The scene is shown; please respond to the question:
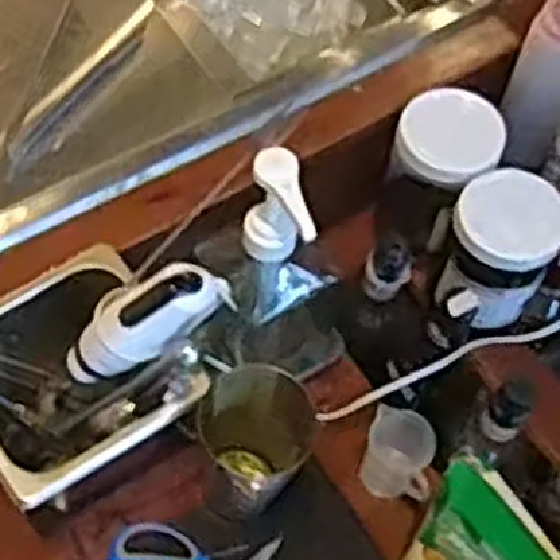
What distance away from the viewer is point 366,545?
89.4cm

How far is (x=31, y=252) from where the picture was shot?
2.775 ft

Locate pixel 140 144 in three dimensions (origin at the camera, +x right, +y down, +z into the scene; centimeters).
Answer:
(-12.2, -11.7, 92.1)

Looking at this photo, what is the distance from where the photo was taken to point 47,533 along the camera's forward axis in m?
0.886

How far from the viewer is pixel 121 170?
904 mm

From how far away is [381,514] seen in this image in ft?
3.037

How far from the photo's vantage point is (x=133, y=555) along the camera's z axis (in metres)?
0.853

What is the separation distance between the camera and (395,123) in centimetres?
97.0

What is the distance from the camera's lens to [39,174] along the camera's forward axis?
2.940ft

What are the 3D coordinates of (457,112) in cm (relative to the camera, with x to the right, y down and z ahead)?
(14.8, -14.1, 92.2)

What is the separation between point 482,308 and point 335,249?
0.556 feet

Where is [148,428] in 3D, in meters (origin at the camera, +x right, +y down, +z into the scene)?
(-0.099, 0.112, 0.782)

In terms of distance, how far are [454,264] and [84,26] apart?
411mm

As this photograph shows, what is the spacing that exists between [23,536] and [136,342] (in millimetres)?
228

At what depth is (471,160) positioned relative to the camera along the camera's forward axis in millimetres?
923
